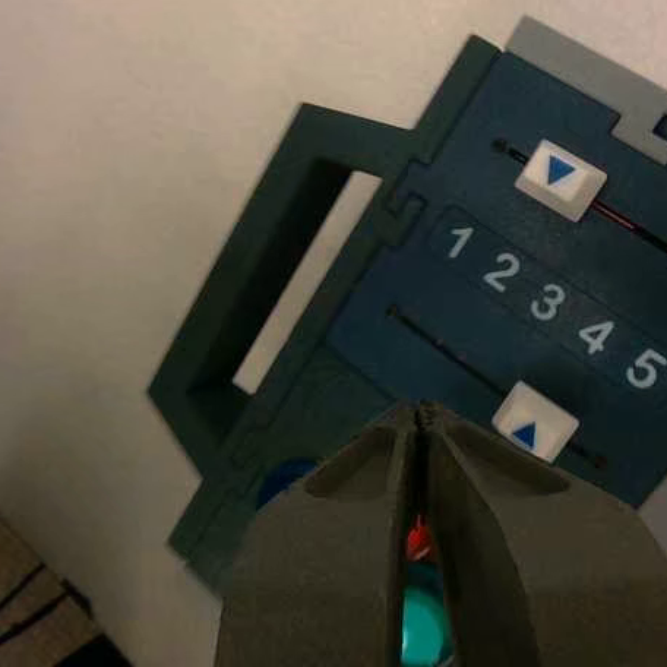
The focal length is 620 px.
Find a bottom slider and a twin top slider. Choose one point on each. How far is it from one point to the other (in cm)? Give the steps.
Bottom slider: pixel (536, 419), depth ≈ 16.1 cm
Twin top slider: pixel (560, 171), depth ≈ 14.8 cm
Gap in the image plane ≈ 6.1 cm
Depth gap = 16.1 - 14.8 = 1.3 cm
Distance = sqrt(gap in the image plane^2 + depth gap^2) = sqrt(6.1^2 + 1.3^2) = 6.2 cm
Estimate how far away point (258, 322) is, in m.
0.227
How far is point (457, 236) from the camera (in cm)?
17.4
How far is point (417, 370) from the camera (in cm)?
18.1
